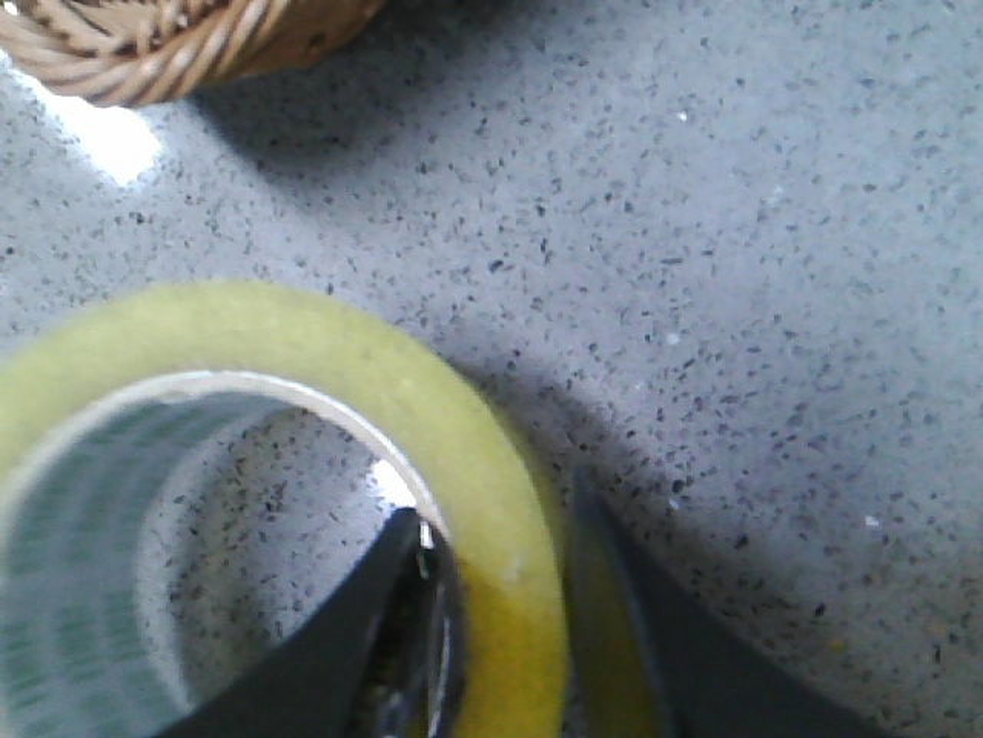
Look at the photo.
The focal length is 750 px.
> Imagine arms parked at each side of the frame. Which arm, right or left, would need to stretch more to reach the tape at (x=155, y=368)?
right
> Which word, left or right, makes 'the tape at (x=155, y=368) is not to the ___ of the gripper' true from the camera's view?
right
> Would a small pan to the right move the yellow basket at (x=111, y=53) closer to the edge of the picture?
yes
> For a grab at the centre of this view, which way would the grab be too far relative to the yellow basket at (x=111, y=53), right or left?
right
